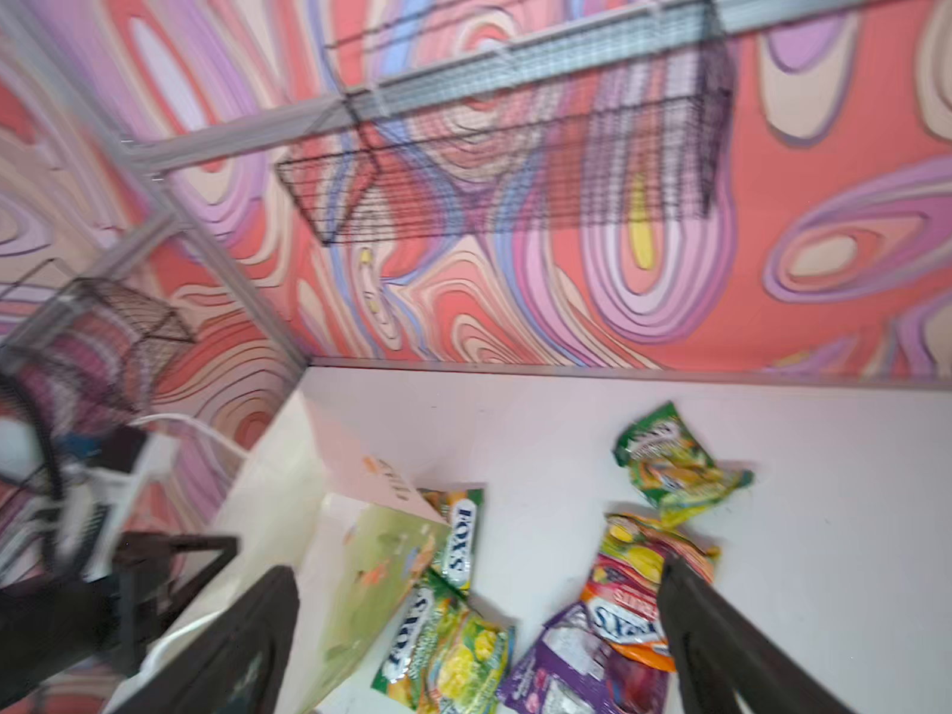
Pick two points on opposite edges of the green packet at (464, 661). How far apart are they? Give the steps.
True size ≈ 12.9 cm
Edge pixels: (398, 632), (501, 678)
Size in pixels = √((501 − 398)² + (678 − 632)²) = 113 px
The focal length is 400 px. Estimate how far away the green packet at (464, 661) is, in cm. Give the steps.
Depth = focal length × true size / size in pixels = 400 × 12.9 / 113 = 45.7 cm
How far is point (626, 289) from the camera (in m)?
0.59
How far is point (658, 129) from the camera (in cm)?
43.4
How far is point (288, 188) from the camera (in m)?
0.61
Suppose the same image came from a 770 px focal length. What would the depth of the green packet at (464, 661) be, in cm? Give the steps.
Depth = focal length × true size / size in pixels = 770 × 12.9 / 113 = 87.9 cm
